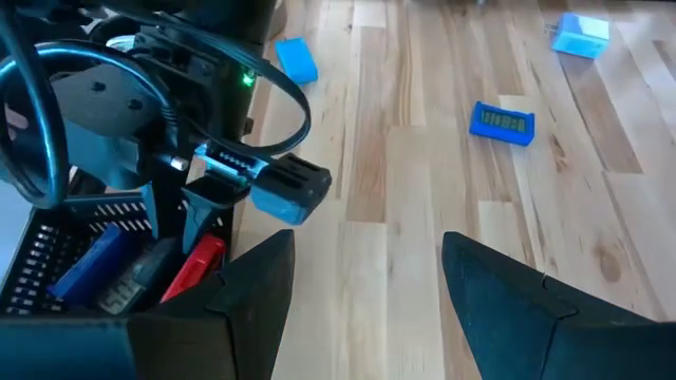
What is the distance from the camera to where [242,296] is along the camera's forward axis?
0.213 feet

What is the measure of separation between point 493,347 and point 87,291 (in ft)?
0.981

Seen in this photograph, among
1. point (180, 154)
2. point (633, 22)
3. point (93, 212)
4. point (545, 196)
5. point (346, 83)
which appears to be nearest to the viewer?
point (180, 154)

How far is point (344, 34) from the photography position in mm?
458

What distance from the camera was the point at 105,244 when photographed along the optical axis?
26.8cm

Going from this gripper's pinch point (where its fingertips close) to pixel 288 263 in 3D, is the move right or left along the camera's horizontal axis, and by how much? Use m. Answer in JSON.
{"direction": "left", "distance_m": 0.024}

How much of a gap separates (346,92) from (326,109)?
35 millimetres

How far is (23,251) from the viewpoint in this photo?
0.824 feet

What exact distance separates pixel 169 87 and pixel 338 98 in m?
0.247

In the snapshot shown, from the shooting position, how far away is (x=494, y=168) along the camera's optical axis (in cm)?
35.3

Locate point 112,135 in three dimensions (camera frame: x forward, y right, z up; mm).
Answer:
(141, -95, 24)

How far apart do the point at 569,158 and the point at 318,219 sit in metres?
0.273

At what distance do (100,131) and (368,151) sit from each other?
10.16 inches

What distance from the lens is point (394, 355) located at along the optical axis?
0.877ft

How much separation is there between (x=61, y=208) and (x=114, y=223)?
0.038m

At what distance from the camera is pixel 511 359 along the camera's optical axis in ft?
0.235

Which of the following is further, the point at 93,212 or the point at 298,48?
the point at 298,48

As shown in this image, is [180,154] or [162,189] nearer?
[180,154]

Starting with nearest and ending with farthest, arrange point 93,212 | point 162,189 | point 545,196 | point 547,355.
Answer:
point 547,355, point 162,189, point 93,212, point 545,196

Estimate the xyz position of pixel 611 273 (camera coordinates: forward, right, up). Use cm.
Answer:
(29.8, 23.9, -7.1)

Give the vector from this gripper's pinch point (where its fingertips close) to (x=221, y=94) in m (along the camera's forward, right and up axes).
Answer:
(0.076, -0.075, 0.073)

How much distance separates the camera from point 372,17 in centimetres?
47.5

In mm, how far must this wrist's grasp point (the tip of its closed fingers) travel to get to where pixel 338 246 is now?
204

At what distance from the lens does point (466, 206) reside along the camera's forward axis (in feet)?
1.087

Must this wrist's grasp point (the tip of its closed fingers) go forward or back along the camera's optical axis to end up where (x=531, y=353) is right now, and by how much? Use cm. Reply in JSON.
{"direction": "back", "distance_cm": 4.4}

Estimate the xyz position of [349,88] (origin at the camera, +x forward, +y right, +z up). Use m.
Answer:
(0.408, 0.011, 0.126)

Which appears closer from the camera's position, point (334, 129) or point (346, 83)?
point (334, 129)
